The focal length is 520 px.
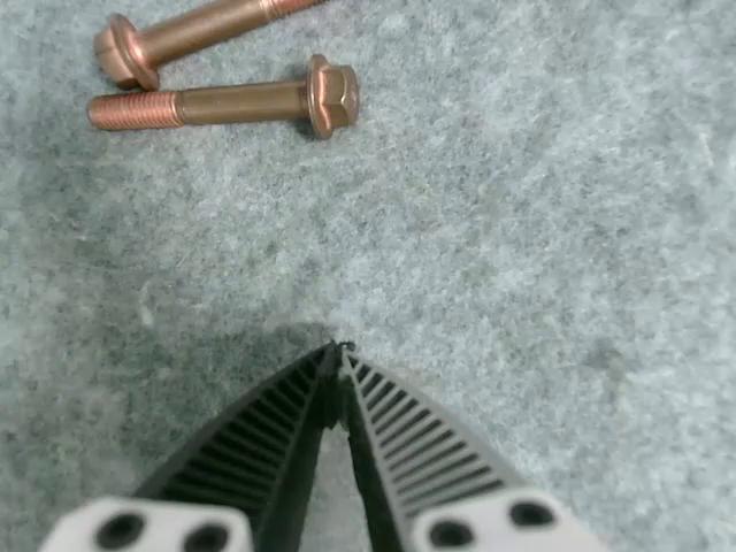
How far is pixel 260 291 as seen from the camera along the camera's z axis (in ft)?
0.45

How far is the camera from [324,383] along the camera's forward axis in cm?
11.5

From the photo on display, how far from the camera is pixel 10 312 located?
0.15 metres

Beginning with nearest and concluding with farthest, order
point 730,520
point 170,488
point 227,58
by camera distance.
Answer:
point 170,488
point 730,520
point 227,58

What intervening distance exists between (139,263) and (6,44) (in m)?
0.08

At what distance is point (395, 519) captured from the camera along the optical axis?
0.257ft

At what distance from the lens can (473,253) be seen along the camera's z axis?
13.0 centimetres

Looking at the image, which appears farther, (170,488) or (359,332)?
(359,332)

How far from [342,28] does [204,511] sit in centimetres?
11.8

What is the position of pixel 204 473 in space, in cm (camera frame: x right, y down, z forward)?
(-2.8, 3.3, 8.7)

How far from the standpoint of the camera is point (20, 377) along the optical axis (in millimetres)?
144

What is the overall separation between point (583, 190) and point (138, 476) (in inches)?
5.36

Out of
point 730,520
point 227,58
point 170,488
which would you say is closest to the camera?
point 170,488

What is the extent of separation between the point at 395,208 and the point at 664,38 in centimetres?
7.7

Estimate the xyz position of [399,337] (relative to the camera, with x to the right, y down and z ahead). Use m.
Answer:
(0.008, 0.016, 0.132)

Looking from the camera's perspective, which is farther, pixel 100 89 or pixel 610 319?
pixel 100 89

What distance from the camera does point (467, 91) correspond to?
132 mm

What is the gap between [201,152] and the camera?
141 millimetres

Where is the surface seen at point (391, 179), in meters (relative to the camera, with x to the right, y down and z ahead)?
(0.006, -0.025, 0.134)

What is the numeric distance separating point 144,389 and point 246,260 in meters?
0.04

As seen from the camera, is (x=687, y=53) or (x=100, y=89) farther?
(x=100, y=89)

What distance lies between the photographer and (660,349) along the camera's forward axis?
0.404 ft

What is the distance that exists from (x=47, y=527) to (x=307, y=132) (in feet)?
0.42
